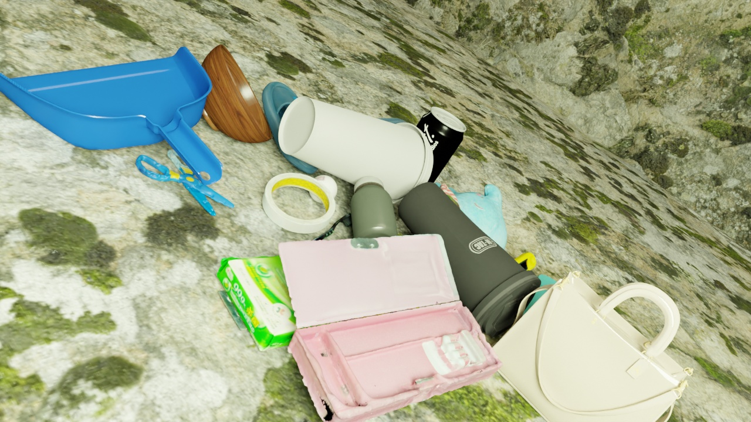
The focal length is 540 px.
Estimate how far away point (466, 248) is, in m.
0.689
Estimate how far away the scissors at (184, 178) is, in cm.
65.4
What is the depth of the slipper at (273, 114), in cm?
85.1
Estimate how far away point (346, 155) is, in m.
0.729
